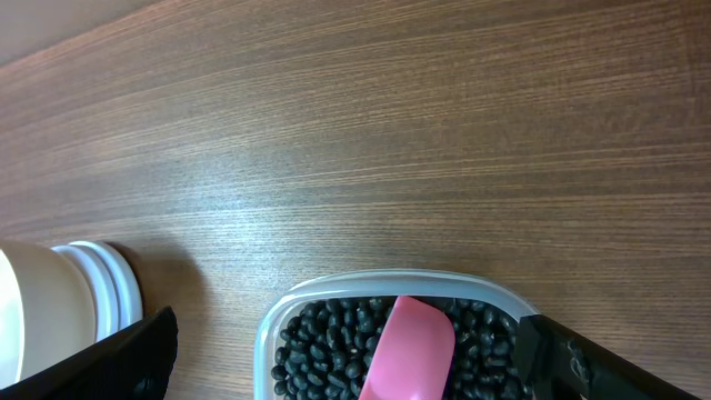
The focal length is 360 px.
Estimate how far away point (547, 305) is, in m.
0.220
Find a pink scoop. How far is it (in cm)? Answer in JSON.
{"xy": [408, 371], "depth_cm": 16.7}
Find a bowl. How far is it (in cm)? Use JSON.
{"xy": [381, 282], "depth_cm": 18.8}
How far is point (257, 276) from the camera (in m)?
0.299
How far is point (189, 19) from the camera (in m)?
0.361
